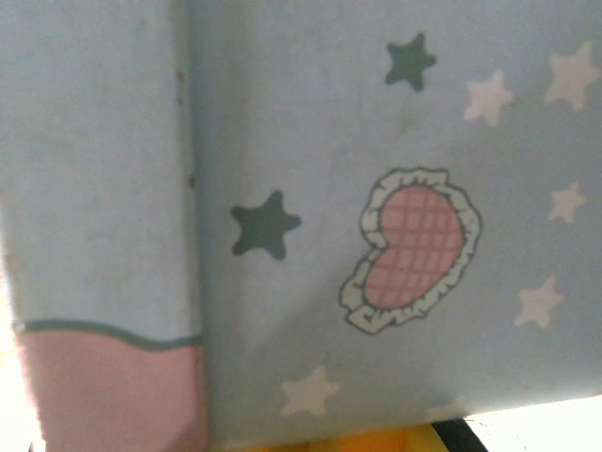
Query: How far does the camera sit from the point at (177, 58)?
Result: about 3.6 cm
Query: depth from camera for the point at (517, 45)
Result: about 4.3 cm
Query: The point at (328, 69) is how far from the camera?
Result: about 3.9 cm
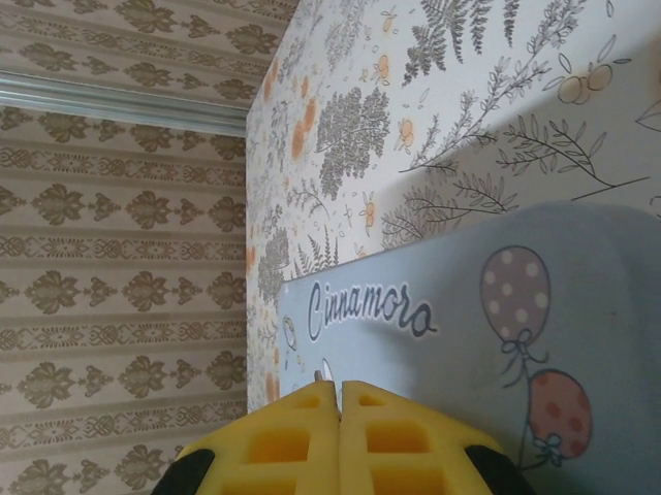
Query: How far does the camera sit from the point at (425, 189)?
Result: about 22.1 cm
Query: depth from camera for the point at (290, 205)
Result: about 44.7 cm
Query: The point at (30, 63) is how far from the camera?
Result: about 60.0 cm
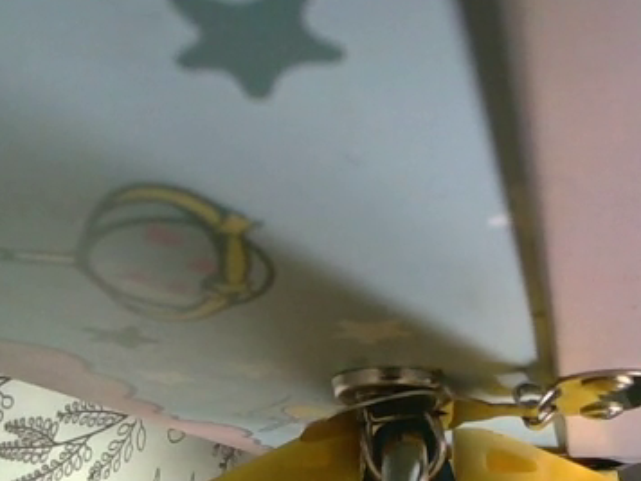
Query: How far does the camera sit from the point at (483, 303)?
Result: about 6.3 cm
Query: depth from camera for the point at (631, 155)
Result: about 4.4 cm
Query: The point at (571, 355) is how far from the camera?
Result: about 7.2 cm
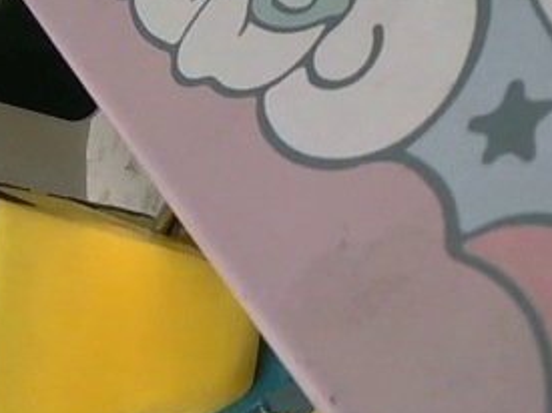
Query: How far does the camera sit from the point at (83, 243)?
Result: about 9.9 cm
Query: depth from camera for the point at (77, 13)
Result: about 11.3 cm
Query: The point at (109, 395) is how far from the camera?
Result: about 9.4 cm
